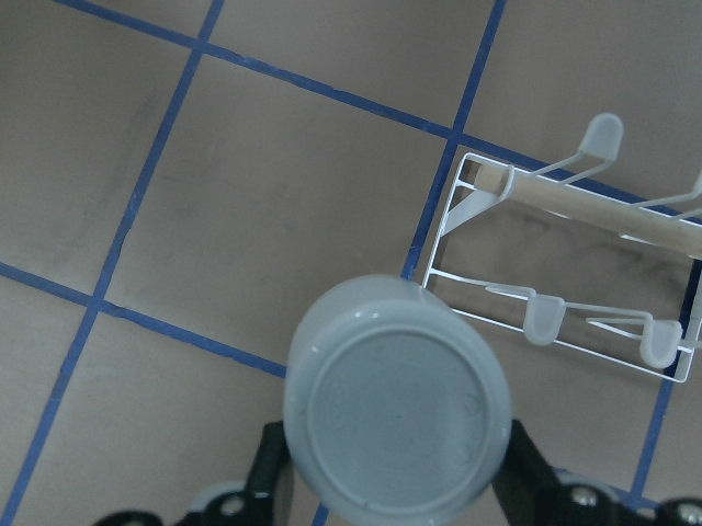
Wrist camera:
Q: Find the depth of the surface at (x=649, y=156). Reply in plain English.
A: 443 mm from the camera.
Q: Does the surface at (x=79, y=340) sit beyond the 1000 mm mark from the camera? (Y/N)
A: N.
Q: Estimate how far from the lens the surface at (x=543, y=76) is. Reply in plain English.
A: It's 448 mm away.
